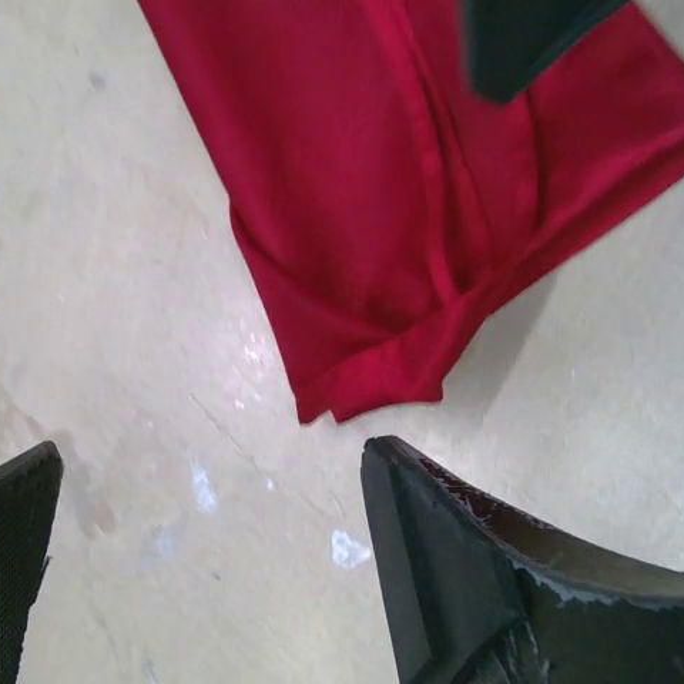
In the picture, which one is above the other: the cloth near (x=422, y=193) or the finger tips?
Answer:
In the picture, the cloth near (x=422, y=193) is above the finger tips.
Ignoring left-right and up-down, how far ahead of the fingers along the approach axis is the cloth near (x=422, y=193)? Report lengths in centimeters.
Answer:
About 10.6 cm, forward only.
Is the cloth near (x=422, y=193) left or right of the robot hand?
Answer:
Right for the cloth near (x=422, y=193).
